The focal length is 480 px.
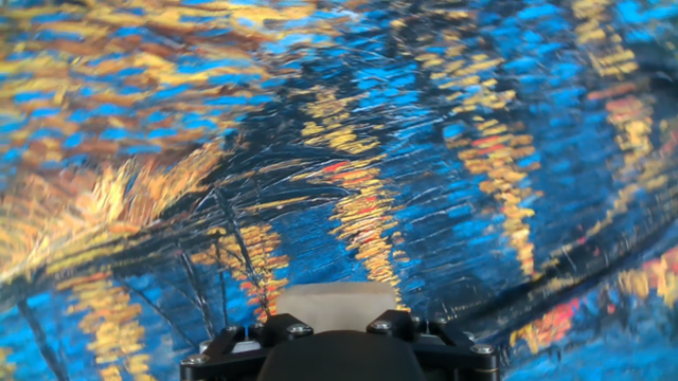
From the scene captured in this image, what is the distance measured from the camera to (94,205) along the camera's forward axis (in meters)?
0.421

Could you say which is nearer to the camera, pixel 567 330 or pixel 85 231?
pixel 85 231

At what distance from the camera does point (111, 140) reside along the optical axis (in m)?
0.415

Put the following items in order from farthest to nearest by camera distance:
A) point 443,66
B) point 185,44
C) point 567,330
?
point 567,330
point 443,66
point 185,44

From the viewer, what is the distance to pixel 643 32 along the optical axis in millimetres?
463

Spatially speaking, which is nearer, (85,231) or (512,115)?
(85,231)

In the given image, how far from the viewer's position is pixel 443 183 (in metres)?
0.460

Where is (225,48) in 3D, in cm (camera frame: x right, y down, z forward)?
(-10.2, -12.9, 41.7)

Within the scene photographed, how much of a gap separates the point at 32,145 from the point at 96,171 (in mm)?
56

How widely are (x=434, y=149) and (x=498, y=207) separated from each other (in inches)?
3.44

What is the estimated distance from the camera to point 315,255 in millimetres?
453

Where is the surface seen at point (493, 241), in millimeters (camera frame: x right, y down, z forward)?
(149, 45, 474)

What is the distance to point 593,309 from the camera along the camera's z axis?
19.64 inches

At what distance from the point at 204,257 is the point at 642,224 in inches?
17.16

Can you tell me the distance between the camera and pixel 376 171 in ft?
1.475

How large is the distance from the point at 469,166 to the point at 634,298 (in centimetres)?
23.2

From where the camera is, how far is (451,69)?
445mm

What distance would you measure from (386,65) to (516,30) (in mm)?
127

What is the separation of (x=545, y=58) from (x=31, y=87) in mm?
457

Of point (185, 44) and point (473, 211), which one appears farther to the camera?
point (473, 211)

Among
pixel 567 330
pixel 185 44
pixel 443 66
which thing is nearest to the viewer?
pixel 185 44

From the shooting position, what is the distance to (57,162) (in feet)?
1.352

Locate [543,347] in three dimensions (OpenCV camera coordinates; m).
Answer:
(0.208, 0.156, 0.497)
